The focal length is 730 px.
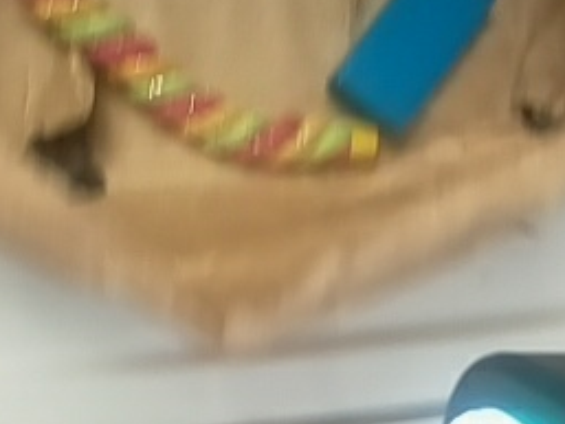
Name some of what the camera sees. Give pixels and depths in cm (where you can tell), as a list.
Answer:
- blue block (412, 38): 26.3 cm
- bag (223, 273)

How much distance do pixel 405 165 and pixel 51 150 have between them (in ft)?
0.41

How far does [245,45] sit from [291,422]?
141 millimetres

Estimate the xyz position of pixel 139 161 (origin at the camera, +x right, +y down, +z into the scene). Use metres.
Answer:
(-0.052, -0.018, 0.265)

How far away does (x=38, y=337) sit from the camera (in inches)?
10.19

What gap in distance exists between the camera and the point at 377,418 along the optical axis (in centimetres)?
27.9

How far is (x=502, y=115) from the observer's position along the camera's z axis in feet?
0.93

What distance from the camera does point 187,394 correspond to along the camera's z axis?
0.878ft

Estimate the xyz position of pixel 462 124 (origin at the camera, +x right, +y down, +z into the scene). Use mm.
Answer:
(67, -33, 283)

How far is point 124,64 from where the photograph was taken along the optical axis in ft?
0.80

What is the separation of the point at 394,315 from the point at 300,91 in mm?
90

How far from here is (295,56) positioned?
275 millimetres

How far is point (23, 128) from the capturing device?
24.2 centimetres

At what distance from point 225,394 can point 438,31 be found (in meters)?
0.15

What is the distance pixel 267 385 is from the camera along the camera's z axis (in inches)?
10.72
